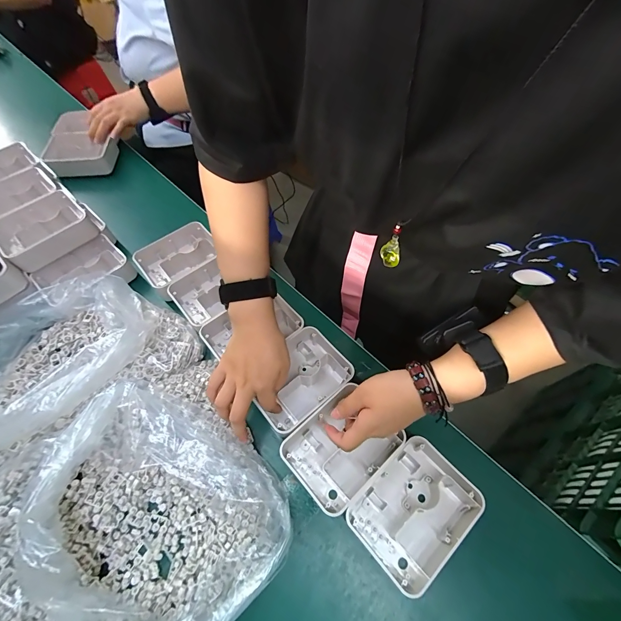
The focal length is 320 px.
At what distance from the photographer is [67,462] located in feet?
0.994

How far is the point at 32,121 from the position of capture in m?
1.050

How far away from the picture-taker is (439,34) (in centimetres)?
16.0

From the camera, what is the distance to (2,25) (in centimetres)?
128.0

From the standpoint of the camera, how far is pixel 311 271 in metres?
0.522

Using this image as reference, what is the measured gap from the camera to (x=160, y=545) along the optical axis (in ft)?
1.116

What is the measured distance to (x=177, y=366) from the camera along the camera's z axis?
0.432 metres

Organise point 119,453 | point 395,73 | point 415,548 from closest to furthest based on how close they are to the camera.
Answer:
point 395,73 < point 415,548 < point 119,453

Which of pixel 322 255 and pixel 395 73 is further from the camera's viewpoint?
pixel 322 255

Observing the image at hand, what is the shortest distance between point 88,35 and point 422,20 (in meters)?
1.984

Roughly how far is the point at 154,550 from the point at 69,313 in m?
0.345

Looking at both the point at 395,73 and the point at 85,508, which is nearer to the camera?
the point at 395,73

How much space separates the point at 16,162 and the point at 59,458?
0.570m

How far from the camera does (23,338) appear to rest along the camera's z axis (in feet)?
1.522

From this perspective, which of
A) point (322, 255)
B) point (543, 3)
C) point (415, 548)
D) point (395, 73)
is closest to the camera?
point (543, 3)

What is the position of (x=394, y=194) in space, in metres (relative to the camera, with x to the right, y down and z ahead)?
(0.064, -0.088, 0.241)

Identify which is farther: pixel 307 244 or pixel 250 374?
pixel 307 244

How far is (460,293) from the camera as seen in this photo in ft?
1.189

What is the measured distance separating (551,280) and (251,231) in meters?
0.291

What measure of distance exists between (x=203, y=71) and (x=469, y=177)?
0.215 metres

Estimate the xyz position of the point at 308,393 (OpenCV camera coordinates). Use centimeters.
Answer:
(-0.2, 11.9, 44.3)

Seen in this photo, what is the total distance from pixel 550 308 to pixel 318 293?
32.8cm

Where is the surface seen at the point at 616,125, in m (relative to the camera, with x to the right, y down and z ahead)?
(0.140, -0.084, 0.144)
